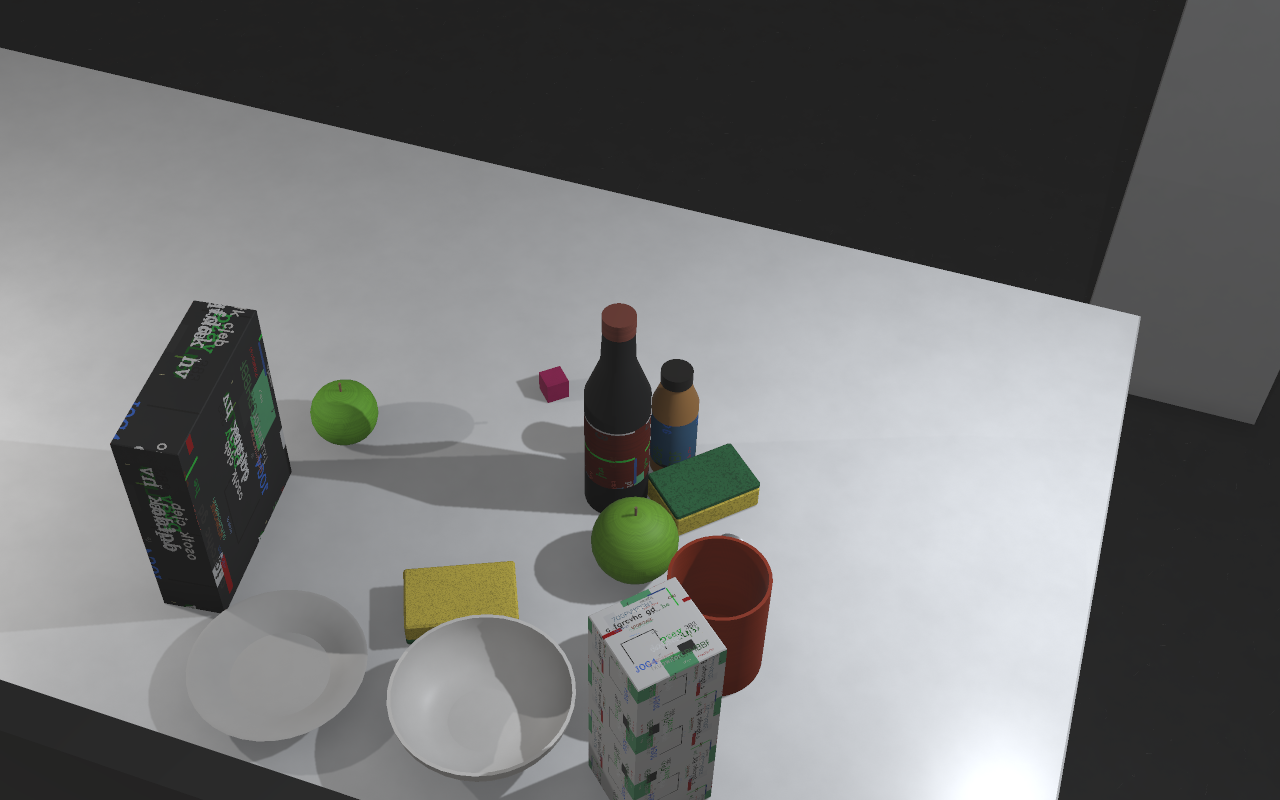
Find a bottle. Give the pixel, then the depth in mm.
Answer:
(617, 415), 1343 mm

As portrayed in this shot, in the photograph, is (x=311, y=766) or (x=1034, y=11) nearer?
(x=311, y=766)

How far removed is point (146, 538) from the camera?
51.03 inches

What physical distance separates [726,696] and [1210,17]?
59.76 inches

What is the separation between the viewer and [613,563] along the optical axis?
53.14 inches

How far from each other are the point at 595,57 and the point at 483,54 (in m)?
0.260

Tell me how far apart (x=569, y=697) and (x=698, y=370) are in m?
0.430

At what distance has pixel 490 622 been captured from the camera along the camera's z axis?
4.301 feet

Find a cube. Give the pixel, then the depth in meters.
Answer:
(554, 384), 1.528 meters

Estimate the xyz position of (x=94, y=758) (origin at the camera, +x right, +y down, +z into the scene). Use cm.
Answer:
(-21.2, 13.9, 59.9)

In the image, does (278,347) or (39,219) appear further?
(39,219)

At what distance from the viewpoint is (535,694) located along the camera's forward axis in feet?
4.266

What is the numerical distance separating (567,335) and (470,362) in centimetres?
10.6

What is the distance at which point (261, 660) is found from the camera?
1322mm

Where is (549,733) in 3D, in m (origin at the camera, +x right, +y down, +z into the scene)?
(-0.074, 0.273, 1.265)

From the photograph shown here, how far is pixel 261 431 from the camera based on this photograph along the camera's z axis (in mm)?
1375

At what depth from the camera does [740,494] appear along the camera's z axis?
1430 millimetres

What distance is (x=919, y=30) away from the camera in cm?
369.9

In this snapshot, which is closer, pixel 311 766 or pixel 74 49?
pixel 311 766
